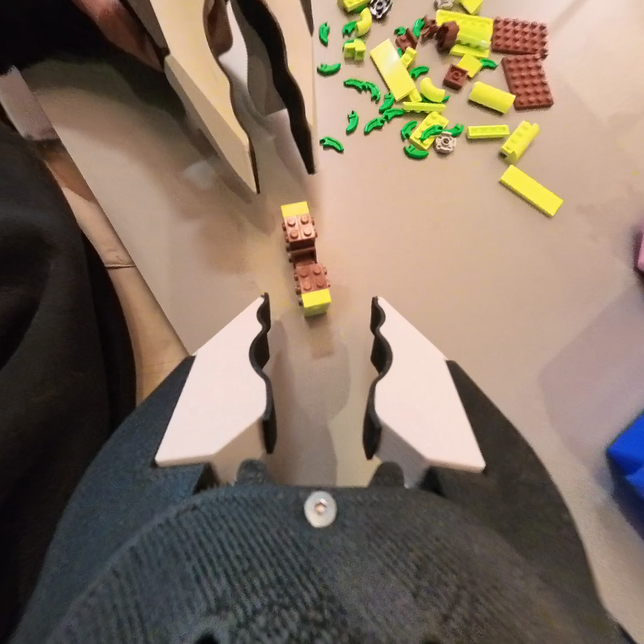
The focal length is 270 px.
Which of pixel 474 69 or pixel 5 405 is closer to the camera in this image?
pixel 5 405

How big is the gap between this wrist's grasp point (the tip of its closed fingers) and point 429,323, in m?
0.085

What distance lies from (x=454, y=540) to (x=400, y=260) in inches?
6.86

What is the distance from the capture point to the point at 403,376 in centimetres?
8.4

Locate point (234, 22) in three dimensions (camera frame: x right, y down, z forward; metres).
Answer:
(-0.071, -0.242, 0.218)

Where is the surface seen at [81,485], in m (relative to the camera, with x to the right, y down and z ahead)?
(-0.050, 0.034, 0.057)

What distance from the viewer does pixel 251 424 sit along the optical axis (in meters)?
0.069

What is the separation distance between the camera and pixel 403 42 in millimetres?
221

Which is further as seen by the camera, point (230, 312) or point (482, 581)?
point (230, 312)

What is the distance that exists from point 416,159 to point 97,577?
0.851ft

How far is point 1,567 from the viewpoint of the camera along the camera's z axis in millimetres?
125

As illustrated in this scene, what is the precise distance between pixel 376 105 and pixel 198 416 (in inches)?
10.03

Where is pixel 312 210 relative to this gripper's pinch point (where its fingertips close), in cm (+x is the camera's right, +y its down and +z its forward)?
(-0.7, -6.8, 4.5)

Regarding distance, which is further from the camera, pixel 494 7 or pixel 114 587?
pixel 494 7

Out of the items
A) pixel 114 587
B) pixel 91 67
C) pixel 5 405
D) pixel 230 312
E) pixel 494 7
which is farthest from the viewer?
pixel 494 7

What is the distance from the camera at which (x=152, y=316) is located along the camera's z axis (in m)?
0.191

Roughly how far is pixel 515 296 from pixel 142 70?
328 mm

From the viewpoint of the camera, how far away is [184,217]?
191 millimetres

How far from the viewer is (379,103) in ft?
0.705

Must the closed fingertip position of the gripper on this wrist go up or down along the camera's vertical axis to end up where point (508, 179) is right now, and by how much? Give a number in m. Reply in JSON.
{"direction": "up", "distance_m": 0.095}

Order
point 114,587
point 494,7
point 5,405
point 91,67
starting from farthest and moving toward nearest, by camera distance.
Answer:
point 494,7
point 91,67
point 5,405
point 114,587

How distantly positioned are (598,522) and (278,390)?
223 mm

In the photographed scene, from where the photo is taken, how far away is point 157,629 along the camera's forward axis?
37 mm

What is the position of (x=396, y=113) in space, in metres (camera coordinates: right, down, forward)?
(0.058, -0.163, 0.211)

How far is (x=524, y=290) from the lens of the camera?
0.197 meters

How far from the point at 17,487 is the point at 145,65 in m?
0.285

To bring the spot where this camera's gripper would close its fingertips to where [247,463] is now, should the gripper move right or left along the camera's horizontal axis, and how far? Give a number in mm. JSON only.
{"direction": "left", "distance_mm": 17}
